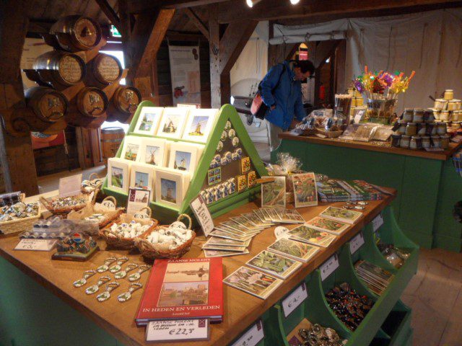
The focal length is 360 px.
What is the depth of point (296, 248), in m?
1.631
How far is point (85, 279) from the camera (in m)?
1.450
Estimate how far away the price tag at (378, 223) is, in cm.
235.0
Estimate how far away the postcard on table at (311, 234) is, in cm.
175.6
